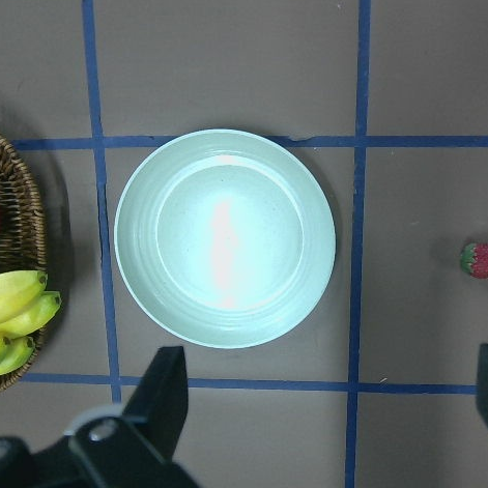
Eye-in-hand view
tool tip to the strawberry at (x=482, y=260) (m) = 0.29
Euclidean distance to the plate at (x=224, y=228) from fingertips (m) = 0.30
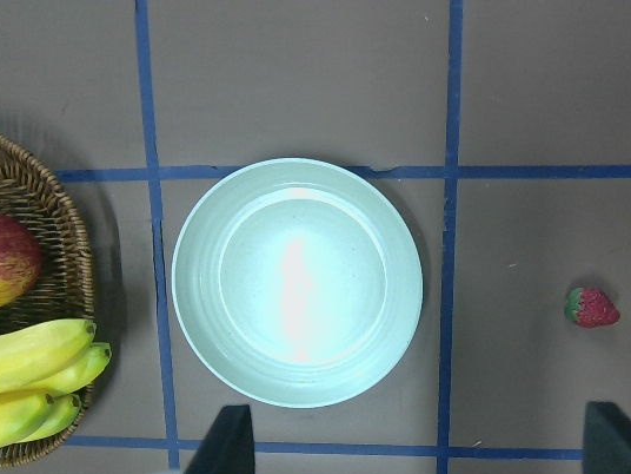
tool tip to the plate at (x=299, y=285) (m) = 0.30
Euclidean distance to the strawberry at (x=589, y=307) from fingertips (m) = 0.30
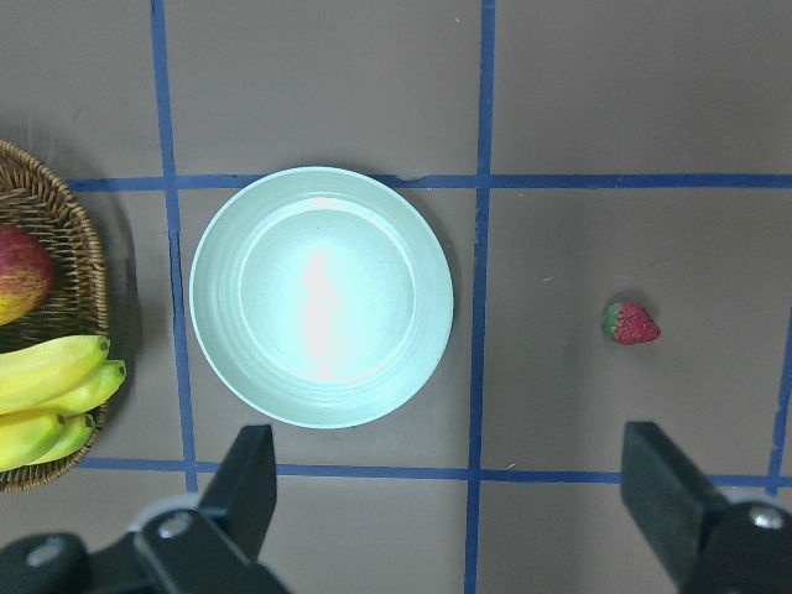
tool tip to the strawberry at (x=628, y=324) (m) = 0.30
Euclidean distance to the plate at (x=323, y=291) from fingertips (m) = 0.30
